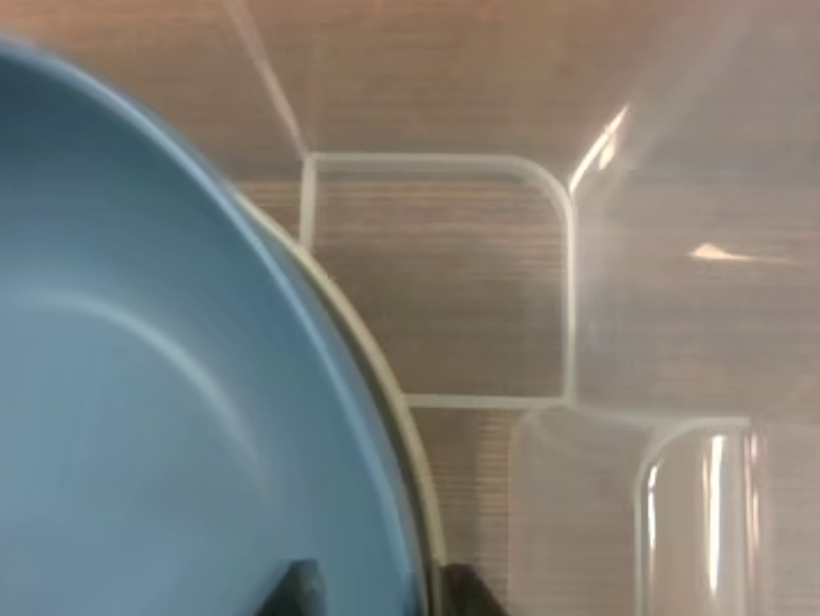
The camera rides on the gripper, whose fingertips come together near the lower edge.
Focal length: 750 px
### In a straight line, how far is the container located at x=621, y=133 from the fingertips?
approximately 17 centimetres

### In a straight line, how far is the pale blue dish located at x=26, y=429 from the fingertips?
approximately 10 centimetres

